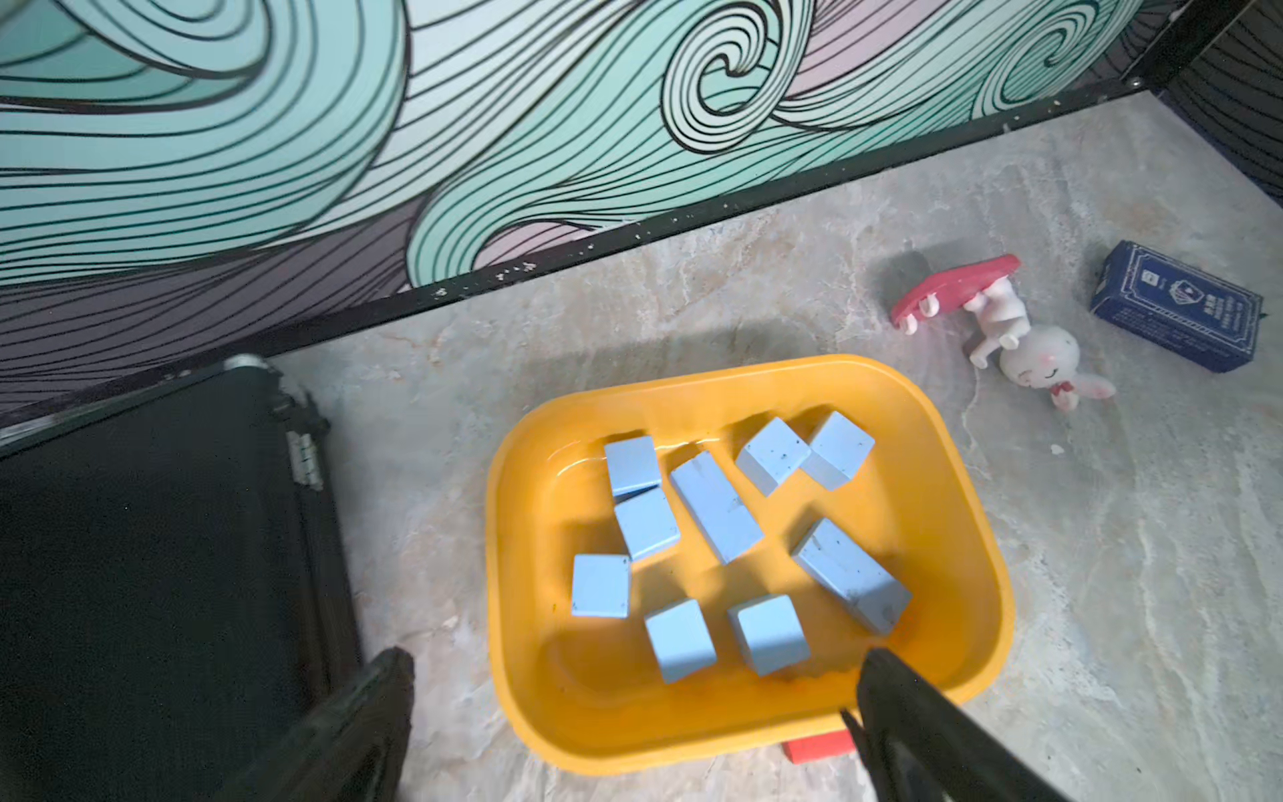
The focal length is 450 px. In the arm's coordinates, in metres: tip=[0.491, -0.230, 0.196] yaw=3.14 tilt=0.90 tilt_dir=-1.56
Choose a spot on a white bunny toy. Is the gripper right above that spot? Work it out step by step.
White bunny toy: pixel (1028, 347)
Where the gripper would land: (641, 641)
Gap right in the image ~ 0.258 m
Gap up in the image ~ 0.163 m
Image right, in the arm's axes = (cos(yaw), sin(yaw)) = (cos(3.14), sin(3.14)) = (-1.000, 0.002)
Image up, in the arm's axes = (-sin(yaw), cos(yaw)) = (-0.002, -1.000)
Move = gap right * image right + gap up * image up = 0.258 * (-1.000, 0.002) + 0.163 * (-0.002, -1.000) = (-0.258, -0.162) m
Goal = tip + move = (0.491, -0.230) + (-0.258, -0.162) = (0.233, -0.392) m
Distance to move = sqrt((-0.258)**2 + (-0.162)**2) = 0.305 m
Lined up (within 0.02 m)? 0.305 >= 0.02, so no
